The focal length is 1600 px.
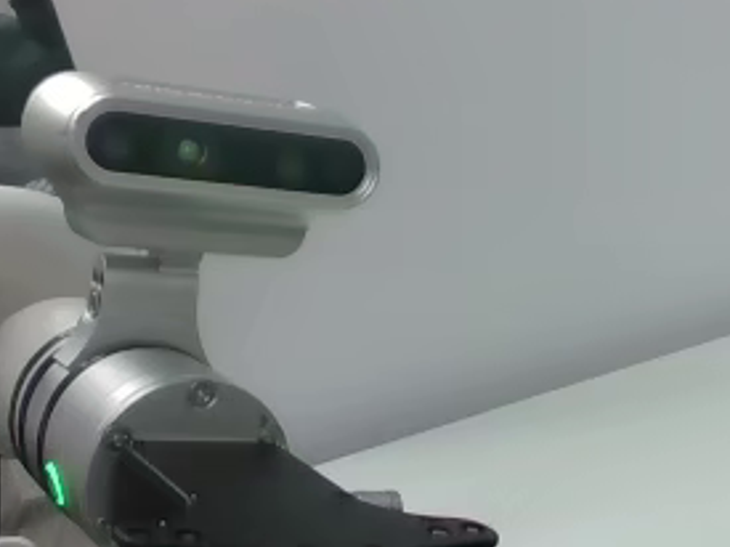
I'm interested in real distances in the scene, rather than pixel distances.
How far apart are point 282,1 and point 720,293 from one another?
0.282 meters

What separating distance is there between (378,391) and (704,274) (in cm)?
19.0

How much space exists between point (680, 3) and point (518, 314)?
18.6cm

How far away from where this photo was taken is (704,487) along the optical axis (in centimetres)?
65.2

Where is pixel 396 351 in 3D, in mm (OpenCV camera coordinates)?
(17, 43, 876)

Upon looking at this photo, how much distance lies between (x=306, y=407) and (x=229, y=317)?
6.5 centimetres

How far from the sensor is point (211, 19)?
2.760ft

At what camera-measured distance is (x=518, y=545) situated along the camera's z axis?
651 mm

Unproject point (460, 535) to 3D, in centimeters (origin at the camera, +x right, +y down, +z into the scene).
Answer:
(2.3, 6.5, 39.5)

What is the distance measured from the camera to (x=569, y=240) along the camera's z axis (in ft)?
2.833

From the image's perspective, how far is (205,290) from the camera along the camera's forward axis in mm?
870

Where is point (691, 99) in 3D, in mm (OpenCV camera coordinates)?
(174, -93, 849)

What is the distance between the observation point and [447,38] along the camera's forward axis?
84.2 centimetres

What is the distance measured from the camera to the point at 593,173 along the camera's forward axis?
856 millimetres

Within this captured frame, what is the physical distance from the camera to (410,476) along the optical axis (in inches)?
30.81

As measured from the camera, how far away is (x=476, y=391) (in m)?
0.877
